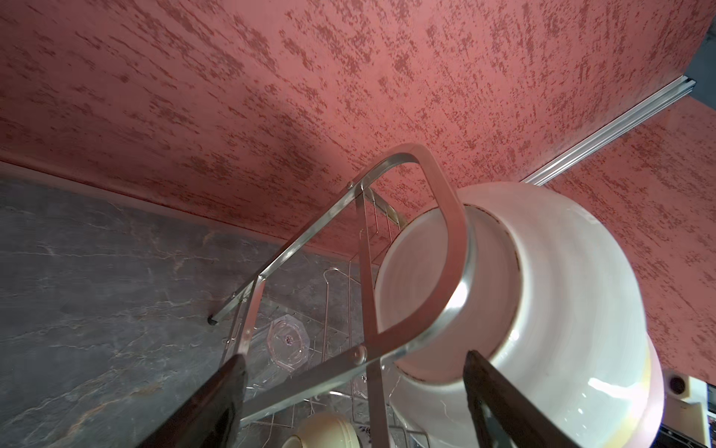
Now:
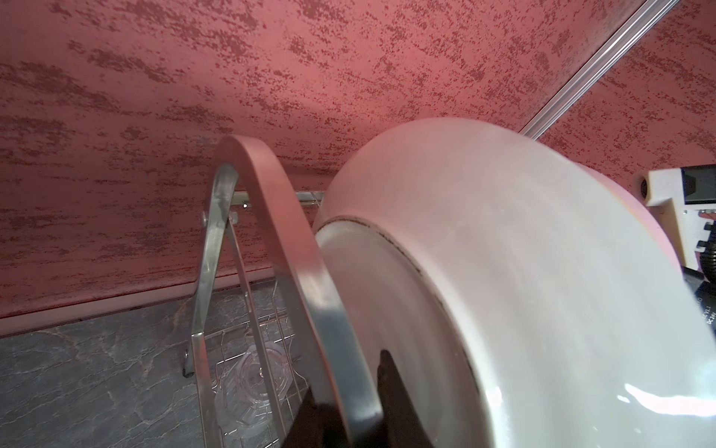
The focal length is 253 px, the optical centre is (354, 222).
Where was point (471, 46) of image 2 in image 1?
[472, 124]
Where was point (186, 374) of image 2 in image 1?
[205, 281]
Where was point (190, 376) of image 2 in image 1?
[207, 285]
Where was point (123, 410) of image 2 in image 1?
[156, 286]
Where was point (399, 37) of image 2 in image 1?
[436, 101]
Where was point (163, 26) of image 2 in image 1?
[327, 42]
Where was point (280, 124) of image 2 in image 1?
[350, 122]
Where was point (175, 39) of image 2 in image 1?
[328, 50]
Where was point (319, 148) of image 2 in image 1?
[362, 150]
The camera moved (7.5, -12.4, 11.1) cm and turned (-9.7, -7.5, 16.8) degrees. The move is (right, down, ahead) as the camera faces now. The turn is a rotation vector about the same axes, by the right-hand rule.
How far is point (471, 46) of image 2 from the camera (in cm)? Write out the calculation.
Match in image 1: (472, 124)
Lens distortion: small, but non-square pixels can throw off triangulation
Depth by eye ~ 33.6 cm
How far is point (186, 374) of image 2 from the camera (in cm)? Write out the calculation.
Match in image 1: (205, 281)
Lens distortion: small, but non-square pixels can throw off triangulation
Depth by eye ~ 36.4 cm
